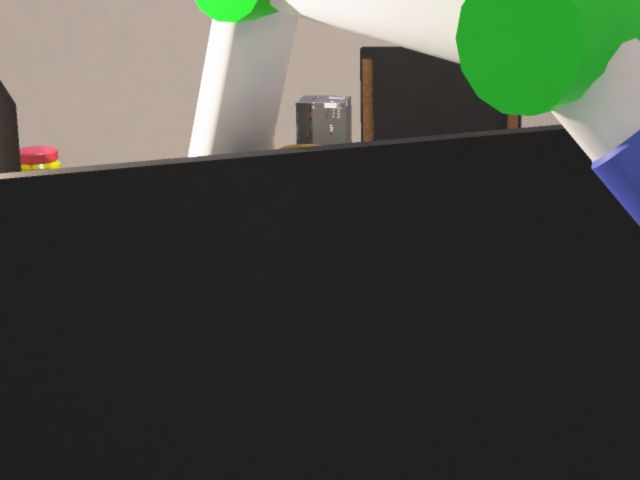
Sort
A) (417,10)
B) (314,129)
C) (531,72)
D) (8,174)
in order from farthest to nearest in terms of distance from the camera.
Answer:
1. (314,129)
2. (8,174)
3. (417,10)
4. (531,72)

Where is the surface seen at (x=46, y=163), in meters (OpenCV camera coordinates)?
(-0.368, -0.103, 1.773)

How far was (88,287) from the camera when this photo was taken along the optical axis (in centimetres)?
96.5

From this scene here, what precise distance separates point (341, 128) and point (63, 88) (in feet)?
11.565

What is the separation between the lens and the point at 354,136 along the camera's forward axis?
4.949 meters

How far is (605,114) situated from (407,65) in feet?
8.852

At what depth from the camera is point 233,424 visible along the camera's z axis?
103.2 centimetres

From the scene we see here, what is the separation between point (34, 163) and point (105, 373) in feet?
2.740

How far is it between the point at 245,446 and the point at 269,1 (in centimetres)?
34.7

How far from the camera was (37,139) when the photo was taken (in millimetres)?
5259

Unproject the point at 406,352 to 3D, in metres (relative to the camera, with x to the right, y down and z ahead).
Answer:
(0.070, 0.092, 1.072)

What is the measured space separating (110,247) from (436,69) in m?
2.520

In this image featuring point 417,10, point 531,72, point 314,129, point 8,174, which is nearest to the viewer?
point 531,72

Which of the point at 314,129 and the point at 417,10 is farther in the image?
the point at 314,129

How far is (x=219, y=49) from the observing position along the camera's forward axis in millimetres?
1014

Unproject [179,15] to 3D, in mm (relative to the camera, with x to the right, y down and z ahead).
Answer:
(-533, -851, 4991)

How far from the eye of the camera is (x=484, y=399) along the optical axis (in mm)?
1109

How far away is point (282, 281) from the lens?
1.018 meters

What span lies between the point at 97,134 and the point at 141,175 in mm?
4315

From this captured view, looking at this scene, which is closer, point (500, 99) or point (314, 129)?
point (500, 99)

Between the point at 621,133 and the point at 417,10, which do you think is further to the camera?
the point at 417,10

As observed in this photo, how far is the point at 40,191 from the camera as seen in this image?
93.6 cm

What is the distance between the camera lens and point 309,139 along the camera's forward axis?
1.849m
